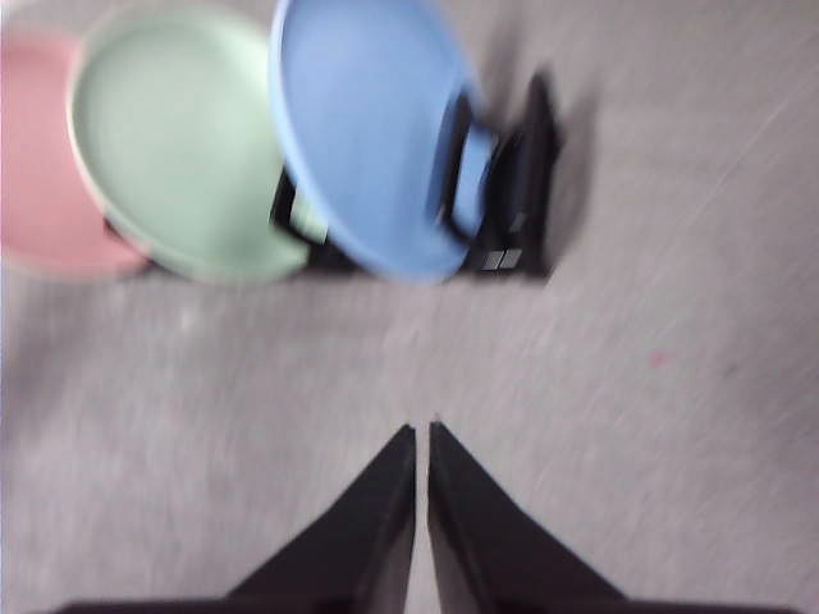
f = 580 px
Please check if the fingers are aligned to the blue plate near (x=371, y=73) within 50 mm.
No.

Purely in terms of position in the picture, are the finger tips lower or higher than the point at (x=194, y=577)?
Higher.

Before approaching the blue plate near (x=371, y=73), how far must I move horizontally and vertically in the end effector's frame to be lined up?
Left by 30 mm; up by 76 mm.

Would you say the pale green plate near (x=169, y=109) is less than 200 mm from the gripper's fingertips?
No.

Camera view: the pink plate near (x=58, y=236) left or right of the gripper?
Left.

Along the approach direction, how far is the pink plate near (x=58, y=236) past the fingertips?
About 344 mm.

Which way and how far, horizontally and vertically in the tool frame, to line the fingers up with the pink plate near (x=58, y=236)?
Left by 286 mm; down by 43 mm.

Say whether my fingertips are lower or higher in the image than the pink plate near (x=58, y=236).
Lower.

